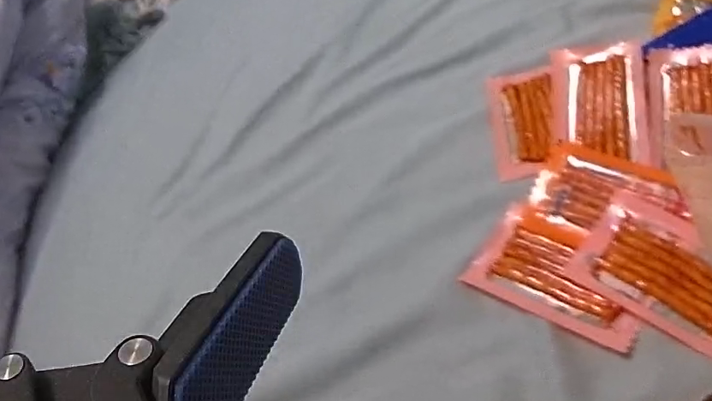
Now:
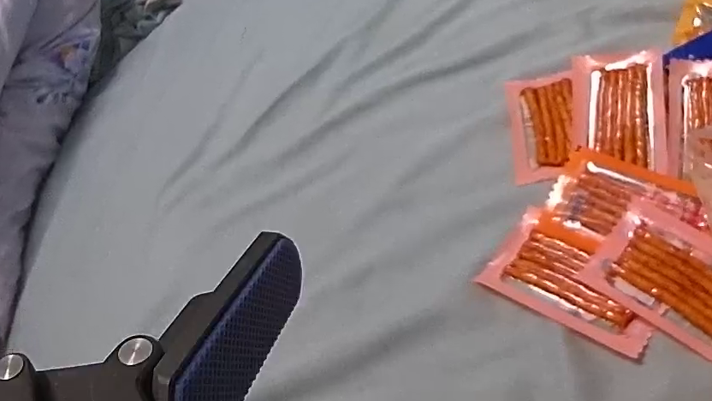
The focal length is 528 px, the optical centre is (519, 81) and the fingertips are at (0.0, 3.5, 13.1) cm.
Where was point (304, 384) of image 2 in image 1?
[292, 390]
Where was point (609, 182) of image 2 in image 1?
[592, 176]
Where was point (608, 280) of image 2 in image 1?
[593, 274]
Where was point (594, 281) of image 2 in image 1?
[580, 276]
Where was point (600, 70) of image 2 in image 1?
[579, 63]
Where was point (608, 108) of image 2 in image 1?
[588, 101]
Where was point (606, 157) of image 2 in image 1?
[587, 150]
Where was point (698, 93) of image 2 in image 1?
[678, 82]
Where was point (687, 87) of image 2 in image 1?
[667, 77]
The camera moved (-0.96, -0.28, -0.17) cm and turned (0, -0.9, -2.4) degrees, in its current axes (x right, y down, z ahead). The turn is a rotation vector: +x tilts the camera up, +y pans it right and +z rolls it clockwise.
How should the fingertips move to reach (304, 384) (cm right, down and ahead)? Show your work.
Match in image 1: (292, 390)
Lens distortion: too large to triangulate
Depth ≈ 27.5 cm
Right of the camera ≈ -13.7 cm
Down from the camera ≈ 19.2 cm
From the fingertips = (right, down, depth) - fingertips = (-13.7, 19.2, 27.5) - (0.0, 3.5, 13.1) = (-13.7, 15.7, 14.4) cm
Between the fingers? no
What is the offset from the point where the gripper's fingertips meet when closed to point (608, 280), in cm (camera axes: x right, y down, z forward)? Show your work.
Match in image 1: (593, 274)
Lens distortion: too large to triangulate
Depth ≈ 29.5 cm
Right of the camera ≈ 5.2 cm
Down from the camera ≈ 11.8 cm
From the fingertips = (right, down, depth) - fingertips = (5.2, 11.8, 29.5) - (0.0, 3.5, 13.1) = (5.2, 8.3, 16.4) cm
Between the fingers? no
